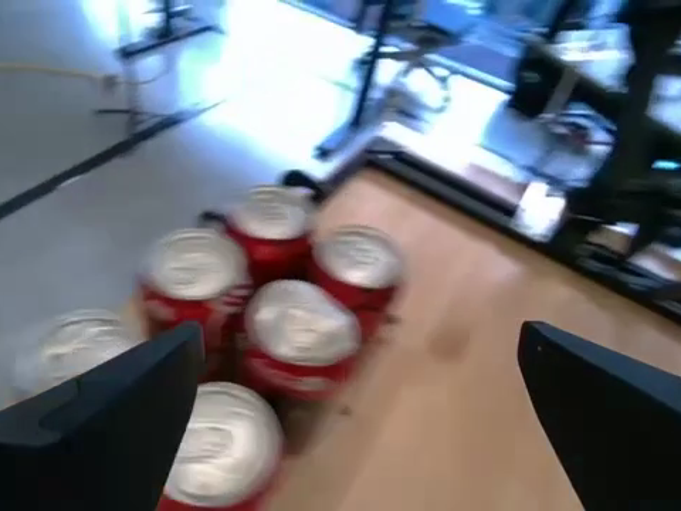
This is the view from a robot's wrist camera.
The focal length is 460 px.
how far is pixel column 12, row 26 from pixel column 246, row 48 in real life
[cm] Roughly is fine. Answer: 135
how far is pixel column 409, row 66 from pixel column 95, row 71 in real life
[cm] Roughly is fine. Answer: 189
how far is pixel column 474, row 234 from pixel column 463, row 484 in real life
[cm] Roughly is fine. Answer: 41
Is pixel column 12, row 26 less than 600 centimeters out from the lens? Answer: Yes.
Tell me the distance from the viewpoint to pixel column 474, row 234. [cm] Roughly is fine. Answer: 77
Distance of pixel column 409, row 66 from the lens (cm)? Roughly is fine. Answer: 302
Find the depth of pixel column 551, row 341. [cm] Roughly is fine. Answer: 9
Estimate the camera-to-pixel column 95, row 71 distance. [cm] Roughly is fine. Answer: 240
